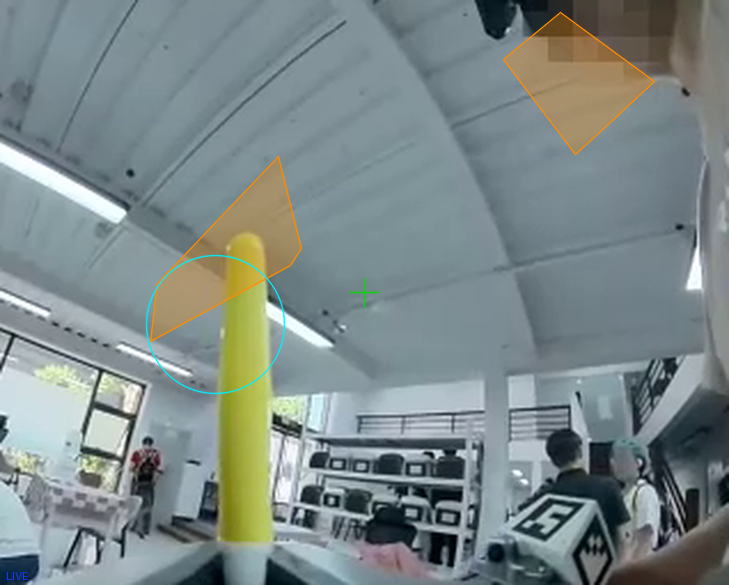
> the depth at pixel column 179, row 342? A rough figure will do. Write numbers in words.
Thirteen feet.
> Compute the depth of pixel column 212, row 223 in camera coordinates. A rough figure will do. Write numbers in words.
Eight feet.
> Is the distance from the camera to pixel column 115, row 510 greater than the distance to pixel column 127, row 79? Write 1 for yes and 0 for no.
1
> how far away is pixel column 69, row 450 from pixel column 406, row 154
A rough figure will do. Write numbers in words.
Sixteen feet.
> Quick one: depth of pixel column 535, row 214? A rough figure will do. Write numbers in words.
Eight feet.
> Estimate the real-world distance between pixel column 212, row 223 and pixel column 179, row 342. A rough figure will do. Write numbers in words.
Eight feet.
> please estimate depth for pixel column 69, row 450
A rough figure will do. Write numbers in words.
Ten feet.
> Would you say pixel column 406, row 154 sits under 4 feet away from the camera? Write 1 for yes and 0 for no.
0
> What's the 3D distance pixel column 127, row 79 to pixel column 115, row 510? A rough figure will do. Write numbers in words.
Nine feet.
